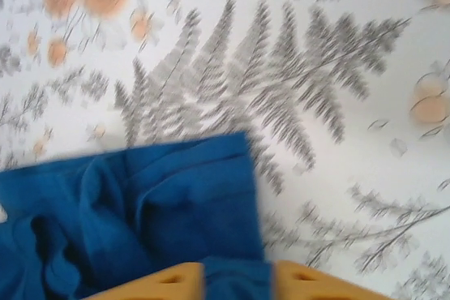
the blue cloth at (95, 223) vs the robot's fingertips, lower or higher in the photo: higher
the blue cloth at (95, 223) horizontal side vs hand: left
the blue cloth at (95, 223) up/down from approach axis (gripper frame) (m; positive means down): 0.030
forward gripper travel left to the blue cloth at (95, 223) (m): 0.065
